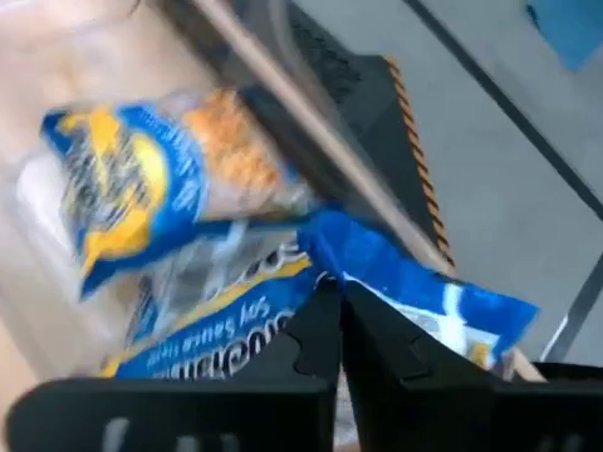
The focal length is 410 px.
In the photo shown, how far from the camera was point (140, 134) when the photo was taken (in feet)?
0.619

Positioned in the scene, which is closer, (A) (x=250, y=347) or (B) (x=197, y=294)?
(A) (x=250, y=347)

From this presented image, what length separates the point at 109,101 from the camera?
0.243 metres

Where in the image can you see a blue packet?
[398, 295]

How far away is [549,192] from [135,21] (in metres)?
1.558

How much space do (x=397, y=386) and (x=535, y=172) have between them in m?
1.646

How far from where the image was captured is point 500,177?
1404 mm

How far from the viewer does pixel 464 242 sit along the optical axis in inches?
50.43

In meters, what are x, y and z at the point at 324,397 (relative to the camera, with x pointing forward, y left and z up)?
(0.036, -0.002, -0.015)

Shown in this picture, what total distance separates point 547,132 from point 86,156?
5.759 ft

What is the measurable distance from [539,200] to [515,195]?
10.6 cm

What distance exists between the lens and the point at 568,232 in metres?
1.433

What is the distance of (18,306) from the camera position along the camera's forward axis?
0.669 ft

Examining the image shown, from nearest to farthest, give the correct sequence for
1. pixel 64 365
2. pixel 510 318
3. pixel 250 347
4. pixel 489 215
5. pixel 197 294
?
pixel 250 347 → pixel 510 318 → pixel 197 294 → pixel 64 365 → pixel 489 215

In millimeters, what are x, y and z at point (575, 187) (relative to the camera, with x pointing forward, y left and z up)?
(1520, -1025, 143)

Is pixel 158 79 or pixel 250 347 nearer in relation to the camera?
pixel 250 347

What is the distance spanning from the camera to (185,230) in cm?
16.9

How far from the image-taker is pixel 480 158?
1.399m
